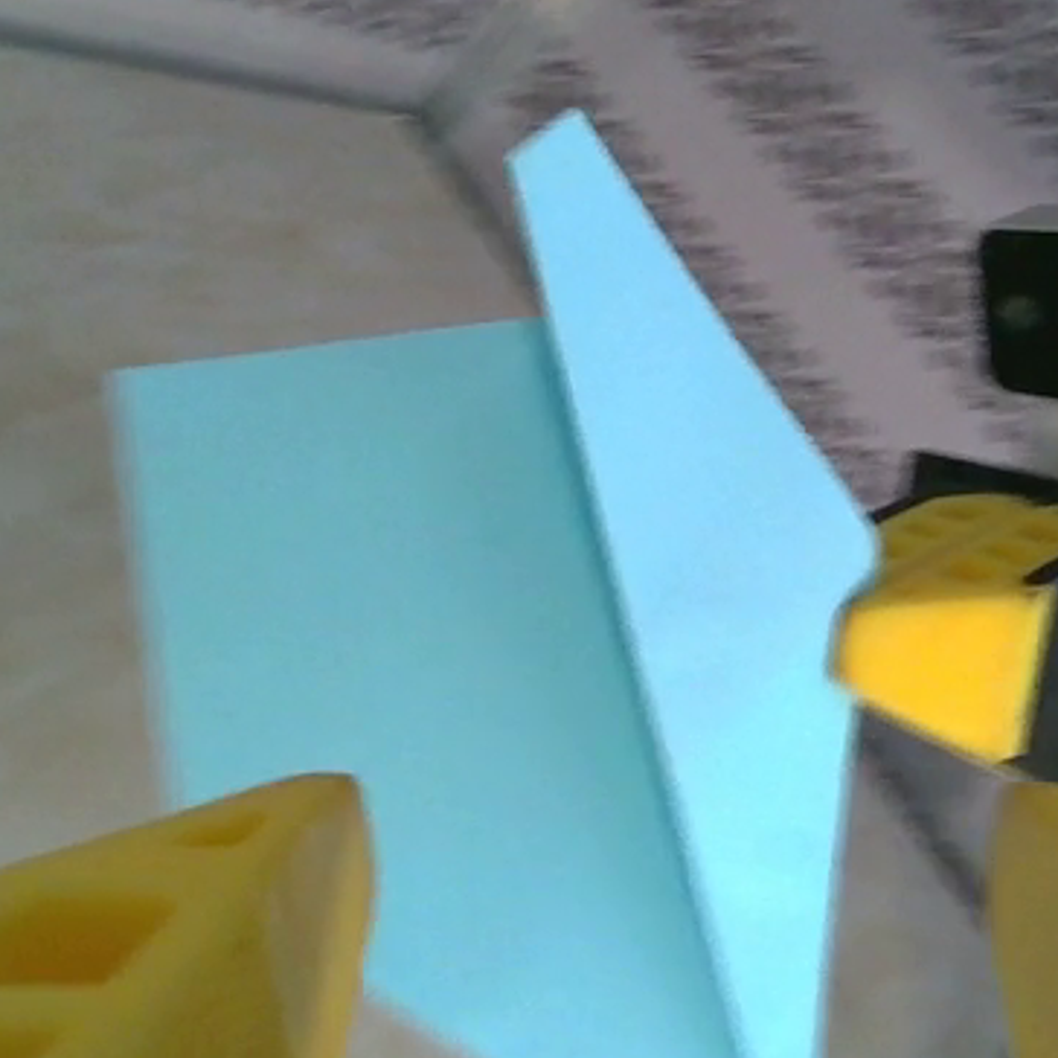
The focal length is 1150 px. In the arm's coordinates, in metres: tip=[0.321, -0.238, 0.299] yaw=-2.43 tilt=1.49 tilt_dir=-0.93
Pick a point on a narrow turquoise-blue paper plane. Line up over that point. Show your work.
Narrow turquoise-blue paper plane: pixel (524, 576)
Where the gripper would land: below the picture
Error right in the picture ≈ 0.017 m
Error up in the picture ≈ 0.098 m
Picture right, in the arm's axes = (cos(yaw), sin(yaw)) = (cos(-2.43), sin(-2.43)) = (-0.757, -0.653)
Picture up, in the arm's axes = (-sin(yaw), cos(yaw)) = (0.653, -0.757)
Move = error right × picture right + error up × picture up = 0.017 × (-0.757, -0.653) + 0.098 × (0.653, -0.757) = (0.051, -0.085) m
Target = tip + move = (0.321, -0.238) + (0.051, -0.085) = (0.372, -0.323) m
Distance to move = √(0.051² + (-0.085)²) = 0.099 m
Lined up to begin with (within 0.02 m)? 0.099 ≥ 0.02, so no
